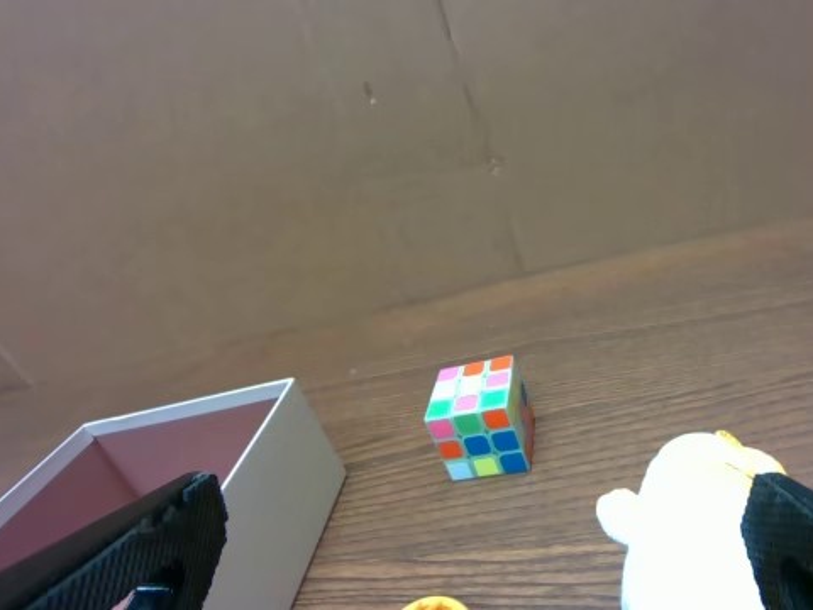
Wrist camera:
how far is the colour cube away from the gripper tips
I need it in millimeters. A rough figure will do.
about 250 mm
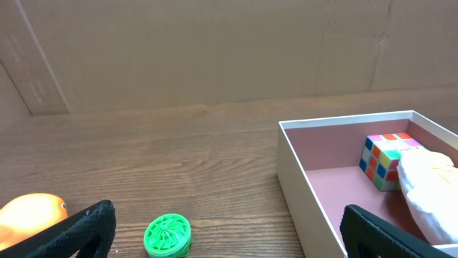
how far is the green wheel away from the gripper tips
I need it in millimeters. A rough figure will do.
about 186 mm
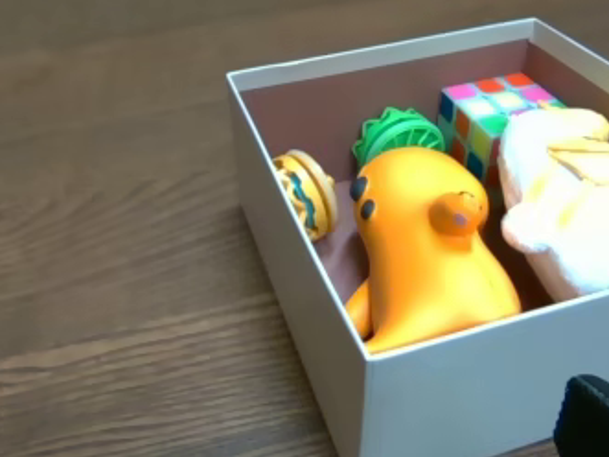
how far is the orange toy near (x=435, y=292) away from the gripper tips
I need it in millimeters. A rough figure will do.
about 152 mm
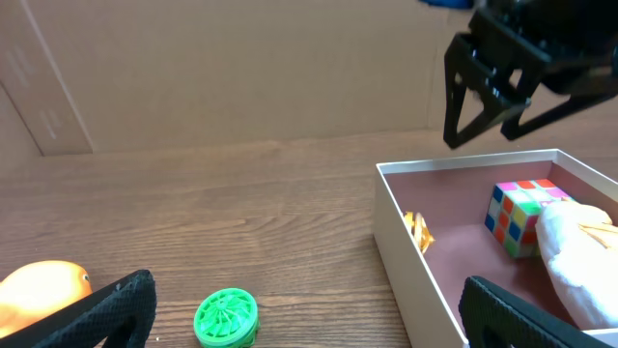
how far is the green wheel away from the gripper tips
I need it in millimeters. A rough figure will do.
about 187 mm
